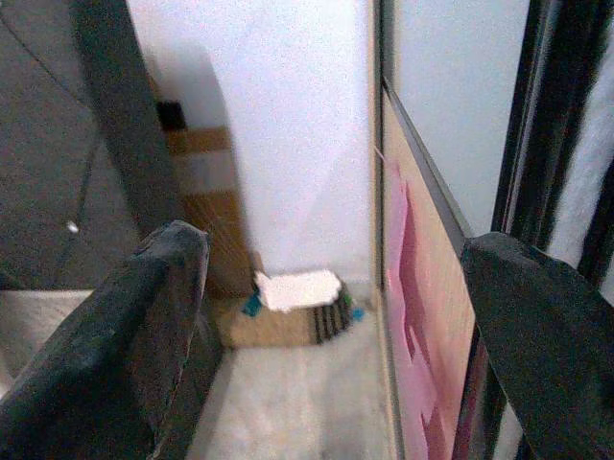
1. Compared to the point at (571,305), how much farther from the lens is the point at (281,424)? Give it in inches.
approximately 31.4 inches
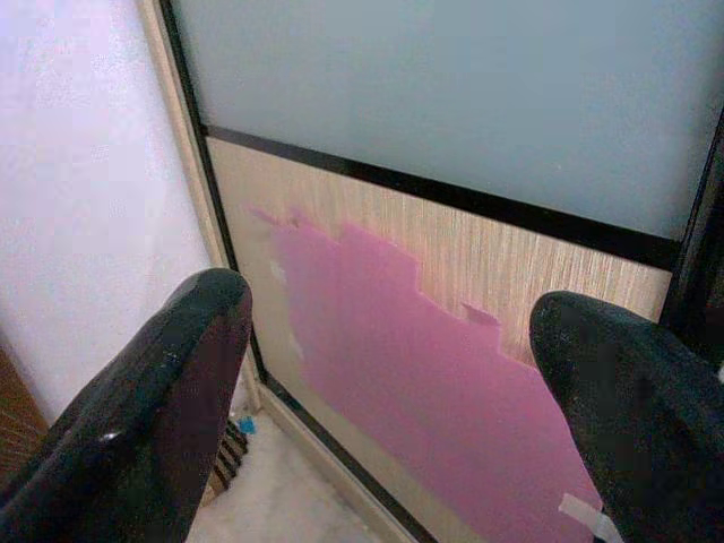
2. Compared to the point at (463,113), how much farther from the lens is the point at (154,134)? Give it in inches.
approximately 16.6 inches
